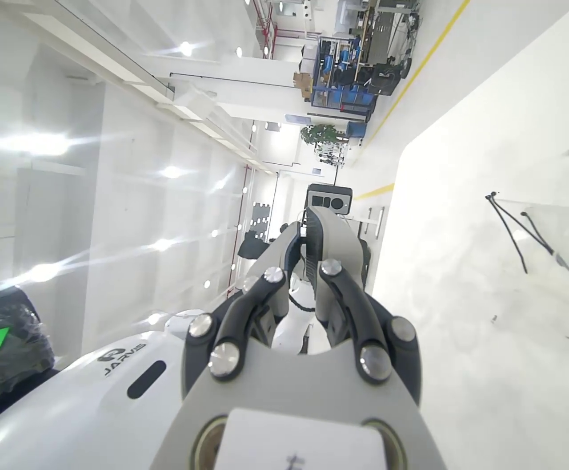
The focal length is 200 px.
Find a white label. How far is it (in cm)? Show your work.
Location: (258, 439)
Edges: (222, 439), (381, 439)
Size in the image = 381 - 222 = 159 px
Actual size ≈ 3.6 cm
Distance from the camera = focal length · actual size / size in the image = 200 · 3.6 / 159 = 4.5 cm
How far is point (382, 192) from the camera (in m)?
3.116
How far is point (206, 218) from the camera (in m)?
5.944
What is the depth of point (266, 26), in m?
5.552
